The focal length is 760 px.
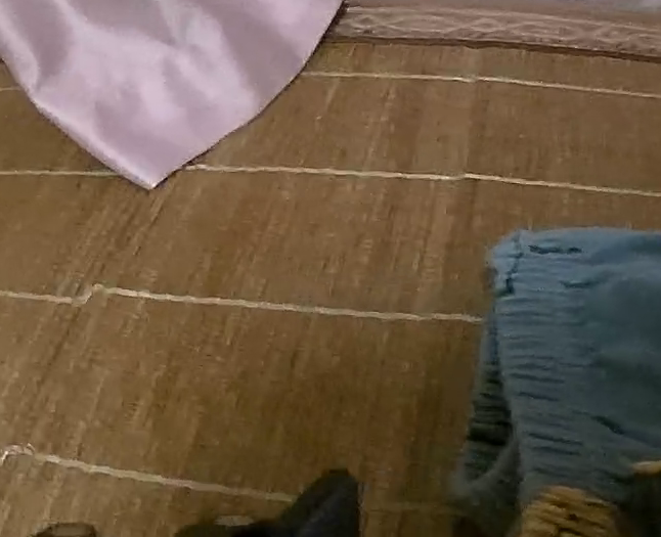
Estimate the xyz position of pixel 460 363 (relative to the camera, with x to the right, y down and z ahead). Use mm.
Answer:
(40, 29, 235)

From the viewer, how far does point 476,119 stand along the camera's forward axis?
325 millimetres

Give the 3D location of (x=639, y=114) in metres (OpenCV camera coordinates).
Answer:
(0.133, -0.069, 0.317)

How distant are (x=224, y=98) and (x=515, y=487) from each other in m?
0.218

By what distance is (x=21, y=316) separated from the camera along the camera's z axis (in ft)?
0.901

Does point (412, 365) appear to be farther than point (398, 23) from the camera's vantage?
No

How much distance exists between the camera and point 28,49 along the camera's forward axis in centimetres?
29.7

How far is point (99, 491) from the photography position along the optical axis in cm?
21.9

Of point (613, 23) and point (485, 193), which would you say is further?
point (613, 23)

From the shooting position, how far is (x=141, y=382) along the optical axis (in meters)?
0.246

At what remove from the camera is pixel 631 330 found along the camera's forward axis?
0.203 meters

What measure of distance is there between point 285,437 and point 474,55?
0.723ft

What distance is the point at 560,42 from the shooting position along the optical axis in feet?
1.186

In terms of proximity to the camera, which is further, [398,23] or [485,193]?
[398,23]

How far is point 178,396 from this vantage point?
0.240 metres

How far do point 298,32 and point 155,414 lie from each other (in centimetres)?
21.2

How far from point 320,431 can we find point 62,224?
0.501 ft

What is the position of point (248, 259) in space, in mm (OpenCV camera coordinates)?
(-30, -3, 279)

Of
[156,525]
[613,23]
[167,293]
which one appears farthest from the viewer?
[613,23]

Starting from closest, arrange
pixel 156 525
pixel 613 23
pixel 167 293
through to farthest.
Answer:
pixel 156 525, pixel 167 293, pixel 613 23

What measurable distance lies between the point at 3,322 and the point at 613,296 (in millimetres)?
215

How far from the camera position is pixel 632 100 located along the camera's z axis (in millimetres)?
325
